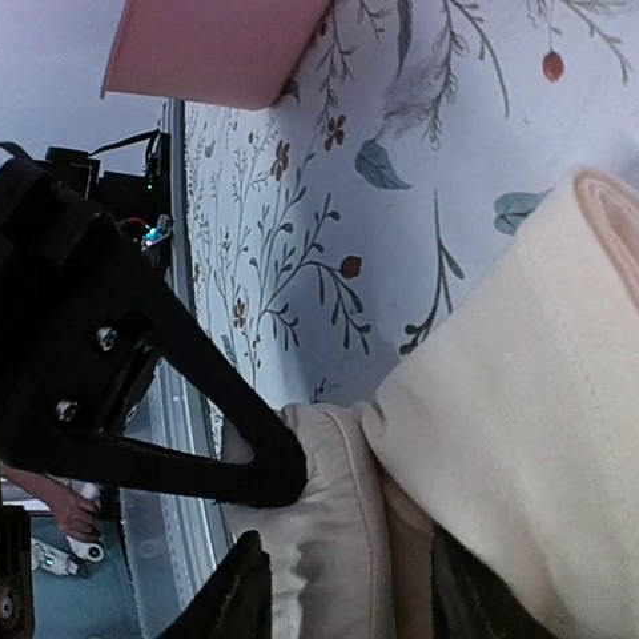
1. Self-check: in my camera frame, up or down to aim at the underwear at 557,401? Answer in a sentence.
In image space, the end effector points at the underwear at 557,401 after moving up.
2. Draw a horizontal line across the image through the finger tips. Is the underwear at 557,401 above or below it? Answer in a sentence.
In the image, the underwear at 557,401 is above the finger tips.
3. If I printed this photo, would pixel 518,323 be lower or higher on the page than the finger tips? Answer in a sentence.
Pixel 518,323 is higher in the photo.
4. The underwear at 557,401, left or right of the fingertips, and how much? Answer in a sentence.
The sideways correction needed to align the end effector with the underwear at 557,401 is 3.4 cm to the right.
